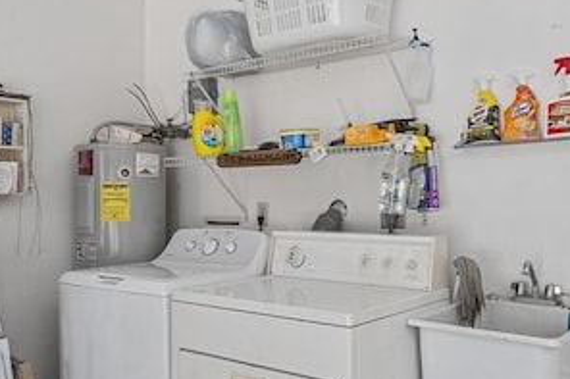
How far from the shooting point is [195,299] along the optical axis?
6.77 ft

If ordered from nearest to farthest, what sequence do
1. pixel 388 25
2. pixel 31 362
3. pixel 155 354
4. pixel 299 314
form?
pixel 299 314
pixel 155 354
pixel 388 25
pixel 31 362

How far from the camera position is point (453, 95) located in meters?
2.45

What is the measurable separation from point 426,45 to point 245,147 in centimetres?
104

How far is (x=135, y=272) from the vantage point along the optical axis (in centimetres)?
248

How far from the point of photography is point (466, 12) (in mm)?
2429

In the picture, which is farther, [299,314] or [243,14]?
[243,14]

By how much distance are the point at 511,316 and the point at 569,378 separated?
1.25ft

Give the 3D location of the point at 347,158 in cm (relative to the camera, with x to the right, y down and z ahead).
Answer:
(27, -13, 270)

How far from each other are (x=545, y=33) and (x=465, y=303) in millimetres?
1000

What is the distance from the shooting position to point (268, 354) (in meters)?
1.86

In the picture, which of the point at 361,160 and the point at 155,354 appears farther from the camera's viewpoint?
the point at 361,160

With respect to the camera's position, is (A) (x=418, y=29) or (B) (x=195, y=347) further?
(A) (x=418, y=29)

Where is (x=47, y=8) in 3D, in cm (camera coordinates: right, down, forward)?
(-120, -91, 311)

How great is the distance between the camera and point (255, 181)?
3.03 meters

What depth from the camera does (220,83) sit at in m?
3.15

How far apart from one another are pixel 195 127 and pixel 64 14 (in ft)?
3.52

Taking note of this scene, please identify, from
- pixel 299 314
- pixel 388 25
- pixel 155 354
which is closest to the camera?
pixel 299 314

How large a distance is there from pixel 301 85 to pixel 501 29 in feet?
3.06

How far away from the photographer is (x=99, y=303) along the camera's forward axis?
91.9 inches

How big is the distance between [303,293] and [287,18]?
1113 mm

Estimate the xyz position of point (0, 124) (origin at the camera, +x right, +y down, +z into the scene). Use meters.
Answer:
(-1.31, -0.30, 2.83)

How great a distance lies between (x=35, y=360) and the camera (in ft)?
9.91
